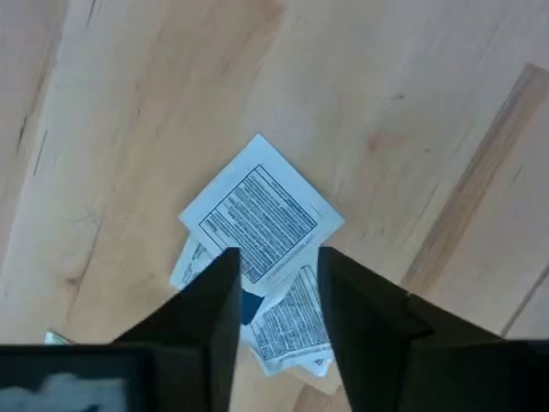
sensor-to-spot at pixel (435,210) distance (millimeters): 147
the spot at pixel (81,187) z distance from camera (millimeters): 167
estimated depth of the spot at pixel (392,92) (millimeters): 141
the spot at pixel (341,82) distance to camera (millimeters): 143
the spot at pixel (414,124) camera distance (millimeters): 142
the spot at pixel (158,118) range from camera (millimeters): 156
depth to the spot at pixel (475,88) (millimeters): 137
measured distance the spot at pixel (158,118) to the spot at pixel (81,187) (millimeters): 50
